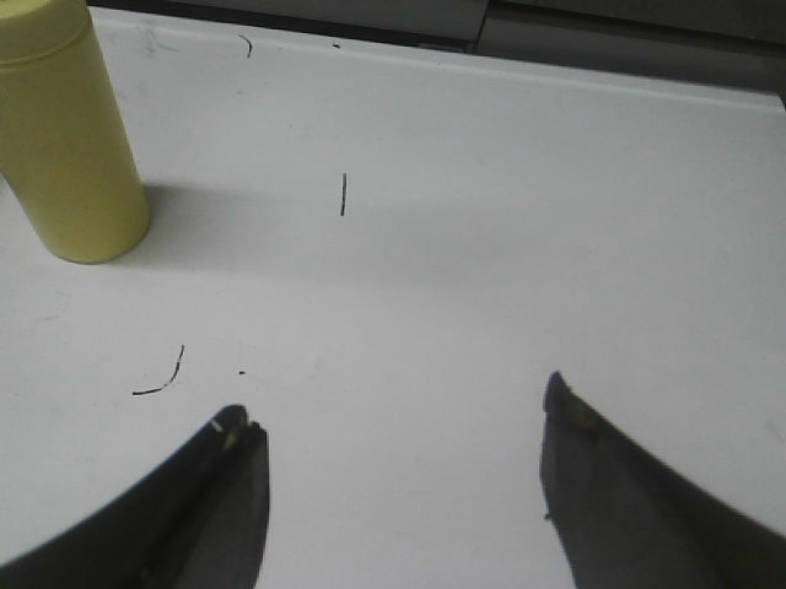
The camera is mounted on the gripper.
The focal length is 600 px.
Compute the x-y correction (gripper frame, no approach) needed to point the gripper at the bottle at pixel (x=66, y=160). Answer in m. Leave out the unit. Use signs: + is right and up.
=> -0.160, 0.022
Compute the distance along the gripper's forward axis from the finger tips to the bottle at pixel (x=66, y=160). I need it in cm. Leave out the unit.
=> 19.6
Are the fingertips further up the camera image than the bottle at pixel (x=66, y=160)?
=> no
